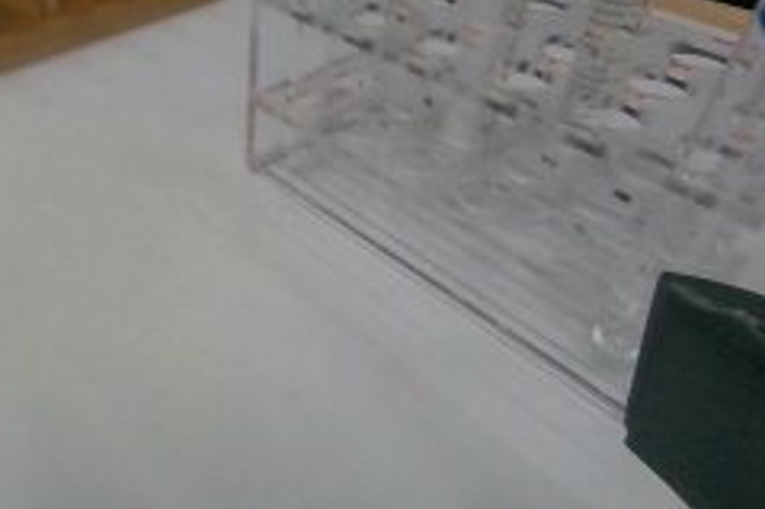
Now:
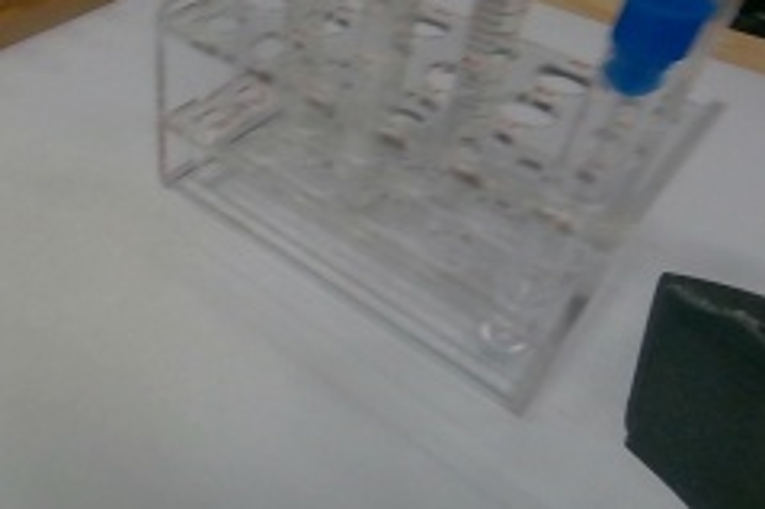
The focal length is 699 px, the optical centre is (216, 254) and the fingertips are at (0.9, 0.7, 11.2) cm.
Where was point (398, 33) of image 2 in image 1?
[511, 8]
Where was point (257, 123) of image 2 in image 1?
[353, 115]
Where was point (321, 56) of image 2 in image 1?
[426, 28]
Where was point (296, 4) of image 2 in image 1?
out of view
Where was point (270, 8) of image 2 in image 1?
out of view
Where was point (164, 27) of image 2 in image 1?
out of view
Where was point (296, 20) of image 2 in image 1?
out of view
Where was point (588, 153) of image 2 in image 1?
[732, 127]
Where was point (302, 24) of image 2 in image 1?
out of view
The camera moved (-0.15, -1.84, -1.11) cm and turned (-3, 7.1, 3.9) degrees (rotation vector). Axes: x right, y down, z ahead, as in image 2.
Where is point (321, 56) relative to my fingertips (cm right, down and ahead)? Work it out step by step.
Match in image 1: (426, 28)
Lens distortion: small
Corrected for the turn = (426, 28) rotated by (3, -7.1, -3.9) degrees = (321, -17)
Parallax in y = -17 - 56 = -73 px
Pixels from centre = -17 - 254 = -271 px
Depth = (focal length × move down - pixels from centre × move ahead) / parallax = (699 × (-1.84) - (-271) × (-1.11)) / (-73) = (-1286.16 - 300.81) / (-73) = -1586.97 / (-73) = 21.7 cm
Right of the camera = (x - centre x) × depth / focal length = (321 - 216) × 21.7 / 699 = 3.3 cm
Down from the camera = (y - centre y) × depth / focal length = (56 - 254) × 21.7 / 699 = -6.1 cm
Offset = (right, down, depth) - fingertips = (3.3, -6.1, 21.7) - (0.9, 0.7, 11.2) = (2.4, -6.8, 10.5) cm
Between the fingers? no
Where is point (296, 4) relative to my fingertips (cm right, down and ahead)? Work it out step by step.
Match in image 1: out of view, so can't triangulate
Depth ≈ 23.9 cm
Right of the camera = (x - centre x) × depth / focal length = (296 - 216) × 23.9 / 699 = 2.7 cm
Down from the camera = (y - centre y) × depth / focal length = (4 - 254) × 23.9 / 699 = -8.5 cm
Offset = (right, down, depth) - fingertips = (2.7, -8.5, 23.9) - (0.9, 0.7, 11.2) = (1.8, -9.2, 12.7) cm
Between the fingers? no
